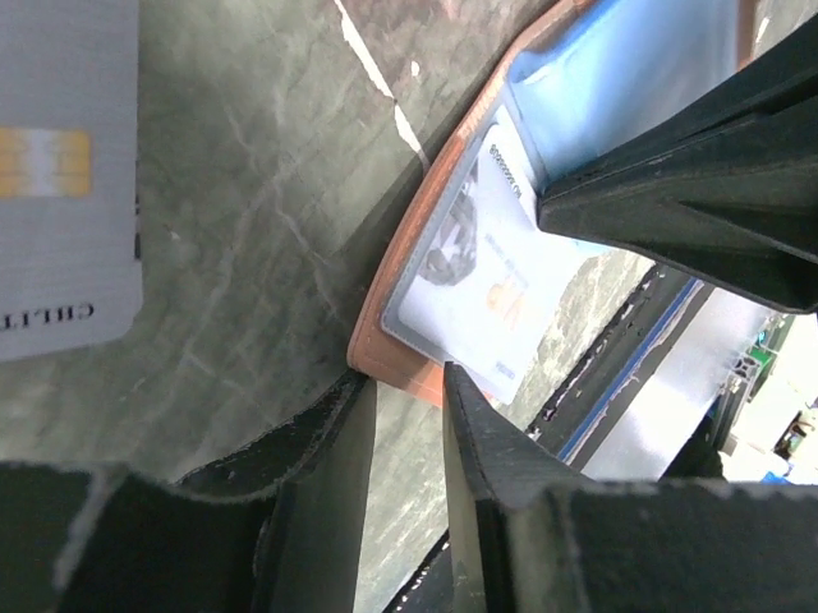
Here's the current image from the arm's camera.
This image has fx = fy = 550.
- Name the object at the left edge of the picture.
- It is a grey card with a gold-coloured chip-like patch.
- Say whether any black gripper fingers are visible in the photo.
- Yes, they are visible.
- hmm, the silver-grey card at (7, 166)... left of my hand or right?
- left
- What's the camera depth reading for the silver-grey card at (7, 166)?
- 6.4 cm
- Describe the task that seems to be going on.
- The gripper seems to be handling a brown-edged holder with a card in or on it, perhaps to put a card in or take one out.
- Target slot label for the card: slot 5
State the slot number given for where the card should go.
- Slot 5
